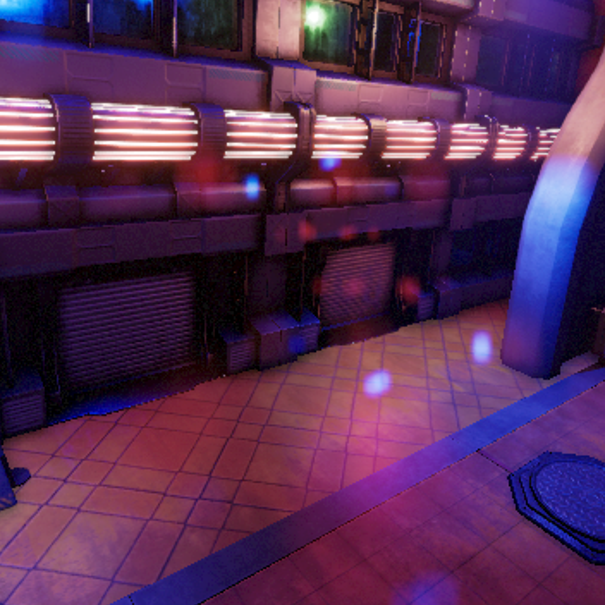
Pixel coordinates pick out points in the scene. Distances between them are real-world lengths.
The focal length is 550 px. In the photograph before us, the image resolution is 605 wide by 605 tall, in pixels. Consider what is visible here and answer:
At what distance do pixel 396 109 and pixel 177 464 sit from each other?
7.48 meters

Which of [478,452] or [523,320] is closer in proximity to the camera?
[478,452]

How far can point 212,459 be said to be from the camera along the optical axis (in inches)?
321

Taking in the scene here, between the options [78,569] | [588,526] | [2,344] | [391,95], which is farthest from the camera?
[391,95]

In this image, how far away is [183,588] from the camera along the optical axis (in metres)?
6.16

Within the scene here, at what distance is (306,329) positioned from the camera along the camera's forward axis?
11.1 metres

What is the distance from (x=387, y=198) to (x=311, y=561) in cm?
744

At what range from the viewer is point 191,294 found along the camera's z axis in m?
10.0

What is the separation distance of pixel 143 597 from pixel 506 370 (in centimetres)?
779

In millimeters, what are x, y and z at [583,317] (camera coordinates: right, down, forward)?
(6073, 289, 11400)

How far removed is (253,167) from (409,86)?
12.3 feet

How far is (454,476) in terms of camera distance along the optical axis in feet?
26.1

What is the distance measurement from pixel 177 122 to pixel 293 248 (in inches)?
127

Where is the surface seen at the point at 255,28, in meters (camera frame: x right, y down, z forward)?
(-0.76, -4.54, 8.81)

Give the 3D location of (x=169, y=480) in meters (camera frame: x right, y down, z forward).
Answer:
(-1.72, 2.32, 7.73)

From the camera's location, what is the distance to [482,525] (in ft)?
23.3

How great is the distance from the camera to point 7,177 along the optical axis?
25.1 feet

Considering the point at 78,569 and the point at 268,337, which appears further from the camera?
the point at 268,337

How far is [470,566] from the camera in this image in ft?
21.3

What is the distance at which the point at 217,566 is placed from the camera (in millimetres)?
6427

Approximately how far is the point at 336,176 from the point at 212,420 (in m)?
5.09

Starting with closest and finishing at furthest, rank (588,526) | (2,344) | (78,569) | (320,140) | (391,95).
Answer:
(78,569), (588,526), (2,344), (320,140), (391,95)
